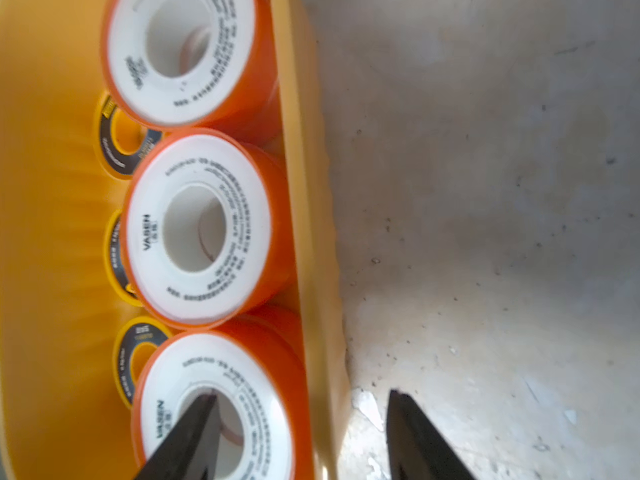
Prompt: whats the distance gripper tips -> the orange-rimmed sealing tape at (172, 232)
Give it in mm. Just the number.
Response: 78

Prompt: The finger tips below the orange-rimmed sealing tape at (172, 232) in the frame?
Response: yes

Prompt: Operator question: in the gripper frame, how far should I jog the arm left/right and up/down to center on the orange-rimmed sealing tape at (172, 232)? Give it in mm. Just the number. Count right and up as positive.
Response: [-48, 24]

